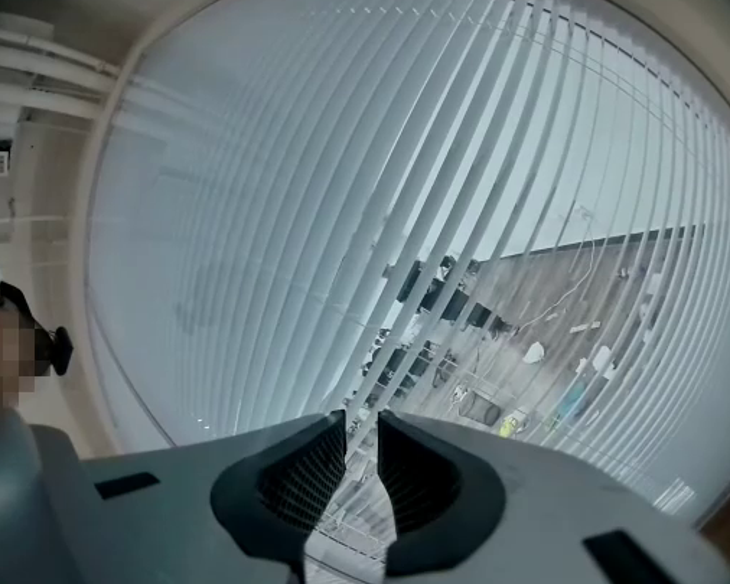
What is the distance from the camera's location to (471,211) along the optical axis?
16.7cm

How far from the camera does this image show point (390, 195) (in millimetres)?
182

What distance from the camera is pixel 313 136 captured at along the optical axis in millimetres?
193

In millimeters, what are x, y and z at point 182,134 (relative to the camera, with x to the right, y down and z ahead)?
(-295, -263, 247)

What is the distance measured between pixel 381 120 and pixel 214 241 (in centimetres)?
24.1

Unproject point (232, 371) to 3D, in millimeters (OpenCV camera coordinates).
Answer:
(-186, 111, 266)

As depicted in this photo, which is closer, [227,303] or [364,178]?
[364,178]

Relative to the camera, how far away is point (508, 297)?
0.174 meters

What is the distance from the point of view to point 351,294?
0.205m

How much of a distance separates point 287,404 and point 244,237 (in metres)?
0.211

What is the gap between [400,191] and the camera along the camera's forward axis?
0.589ft

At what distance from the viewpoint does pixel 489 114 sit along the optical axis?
14.7 centimetres

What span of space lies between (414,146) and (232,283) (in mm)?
249

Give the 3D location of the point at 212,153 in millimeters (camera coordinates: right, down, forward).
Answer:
(-204, -191, 231)

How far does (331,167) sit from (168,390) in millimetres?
532

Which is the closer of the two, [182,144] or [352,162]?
[352,162]

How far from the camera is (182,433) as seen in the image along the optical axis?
0.354 meters

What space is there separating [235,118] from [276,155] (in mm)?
104

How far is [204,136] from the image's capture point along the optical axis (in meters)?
0.233

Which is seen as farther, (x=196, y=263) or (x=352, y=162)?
(x=196, y=263)

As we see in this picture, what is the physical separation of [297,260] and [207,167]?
204mm
